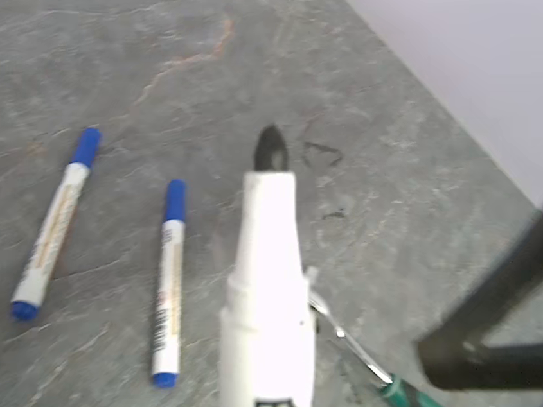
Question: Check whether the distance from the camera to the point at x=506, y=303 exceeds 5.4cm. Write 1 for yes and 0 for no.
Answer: 1

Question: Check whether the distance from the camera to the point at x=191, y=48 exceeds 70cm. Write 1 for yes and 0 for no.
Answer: 0

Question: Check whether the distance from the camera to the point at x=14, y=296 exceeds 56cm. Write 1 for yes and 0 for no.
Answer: 0

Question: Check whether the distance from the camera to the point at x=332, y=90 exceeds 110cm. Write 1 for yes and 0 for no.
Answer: 0

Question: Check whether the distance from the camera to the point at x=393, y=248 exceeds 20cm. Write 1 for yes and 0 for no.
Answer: 1

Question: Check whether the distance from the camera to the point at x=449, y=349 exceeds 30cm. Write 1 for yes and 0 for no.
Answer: 0

